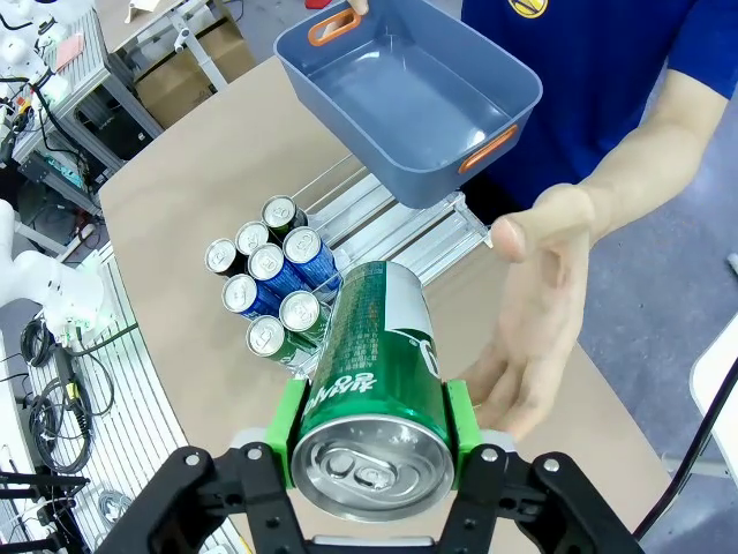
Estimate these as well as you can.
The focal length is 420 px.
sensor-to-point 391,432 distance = 11.3 cm
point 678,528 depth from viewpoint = 108.3 cm
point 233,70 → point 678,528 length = 283.3 cm
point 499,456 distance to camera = 10.7 cm
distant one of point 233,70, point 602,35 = point 233,70
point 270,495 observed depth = 9.4 cm
